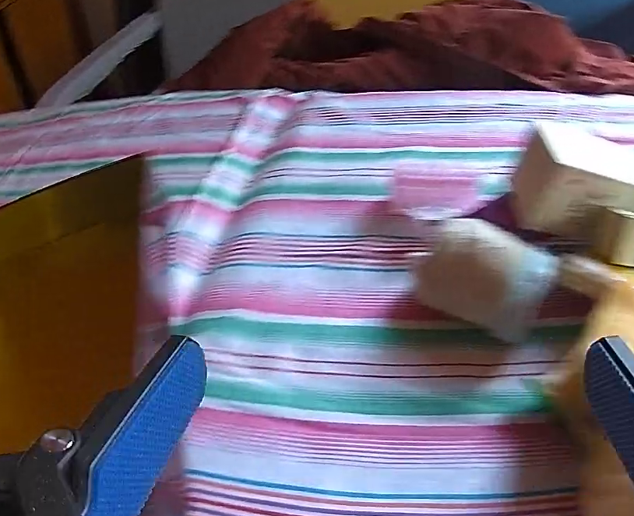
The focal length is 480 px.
Tell me if the spot at <69, 450> is farther away than the spot at <190, 515>.
No.
Tell me if the spot at <531, 461> is farther away than the spot at <437, 111>.
No.
Tell me if the spot at <285, 475> is farther away than the spot at <487, 97>.
No.
Compute the depth of the spot at <482, 482> in camera coordinates. Report lengths in cm. No need to be exact. Write numbers in words.
Twenty centimetres.
Can you measure the spot at <285, 475> to the spot at <437, 111> (cm)? No need to be exact. Write numbers in words.
Thirty-five centimetres.
